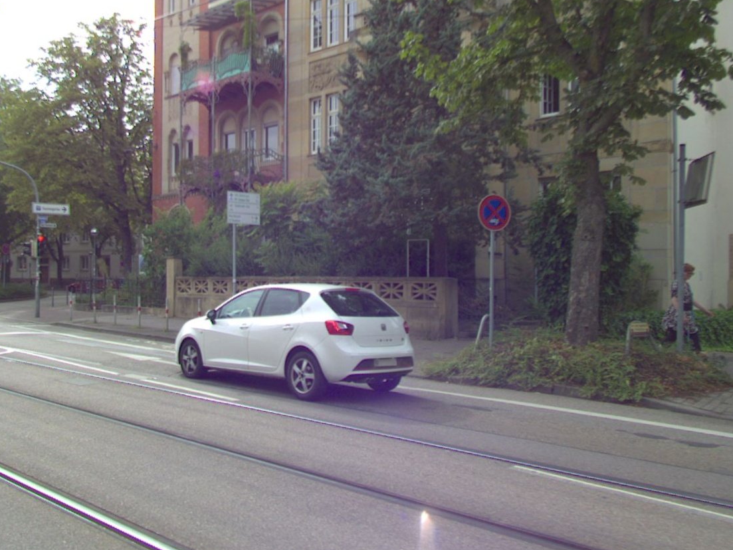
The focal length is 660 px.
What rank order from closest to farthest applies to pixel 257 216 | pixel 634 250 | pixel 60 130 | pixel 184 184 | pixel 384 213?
1. pixel 634 250
2. pixel 384 213
3. pixel 257 216
4. pixel 184 184
5. pixel 60 130

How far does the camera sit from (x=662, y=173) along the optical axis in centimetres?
1910

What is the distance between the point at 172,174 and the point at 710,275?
74.1ft

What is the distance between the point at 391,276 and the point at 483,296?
434 cm

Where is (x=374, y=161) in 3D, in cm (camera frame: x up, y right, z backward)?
(279, 16, -1698)

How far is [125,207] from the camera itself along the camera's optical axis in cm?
3384

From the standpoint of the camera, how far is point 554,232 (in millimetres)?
13972

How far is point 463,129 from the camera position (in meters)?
15.6

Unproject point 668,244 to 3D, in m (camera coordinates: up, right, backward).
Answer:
(0.81, 7.91, -19.11)

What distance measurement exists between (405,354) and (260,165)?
2151cm

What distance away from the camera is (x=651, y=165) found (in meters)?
19.3

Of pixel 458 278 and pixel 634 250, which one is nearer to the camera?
pixel 634 250

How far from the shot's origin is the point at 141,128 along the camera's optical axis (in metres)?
36.9

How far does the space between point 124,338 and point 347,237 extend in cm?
640

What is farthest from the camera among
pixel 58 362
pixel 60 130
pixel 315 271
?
pixel 60 130

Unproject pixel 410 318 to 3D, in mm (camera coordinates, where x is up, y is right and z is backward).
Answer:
(-503, 493, -8023)

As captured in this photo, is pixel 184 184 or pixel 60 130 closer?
pixel 184 184

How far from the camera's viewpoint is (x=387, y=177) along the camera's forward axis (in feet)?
46.3

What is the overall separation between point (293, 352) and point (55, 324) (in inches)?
627

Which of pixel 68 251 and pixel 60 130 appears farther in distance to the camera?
pixel 68 251

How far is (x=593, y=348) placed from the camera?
10.3 m

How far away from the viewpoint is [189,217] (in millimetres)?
25046

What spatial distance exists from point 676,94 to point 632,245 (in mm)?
3963
